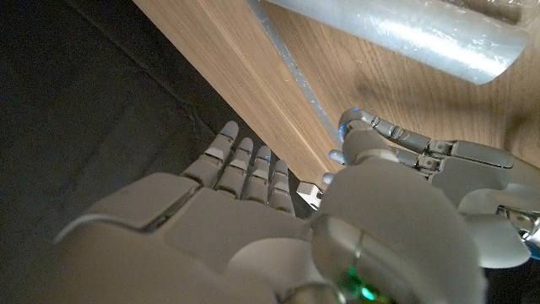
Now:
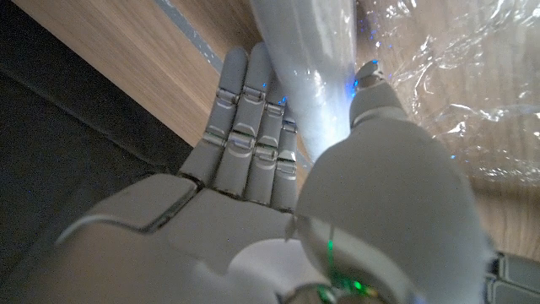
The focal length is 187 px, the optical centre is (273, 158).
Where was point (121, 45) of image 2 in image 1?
out of view
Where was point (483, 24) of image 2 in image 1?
out of view
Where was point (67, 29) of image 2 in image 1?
out of view
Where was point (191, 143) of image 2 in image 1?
[209, 78]
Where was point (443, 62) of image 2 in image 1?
out of view
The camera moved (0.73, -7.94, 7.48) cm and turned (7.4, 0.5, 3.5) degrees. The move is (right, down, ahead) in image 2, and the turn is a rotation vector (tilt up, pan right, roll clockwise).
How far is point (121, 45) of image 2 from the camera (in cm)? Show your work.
Match in image 1: out of view, so can't triangulate
Depth ≈ 24.6 cm
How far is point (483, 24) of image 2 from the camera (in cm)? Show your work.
Match in image 1: out of view, so can't triangulate
Depth ≈ 10.1 cm
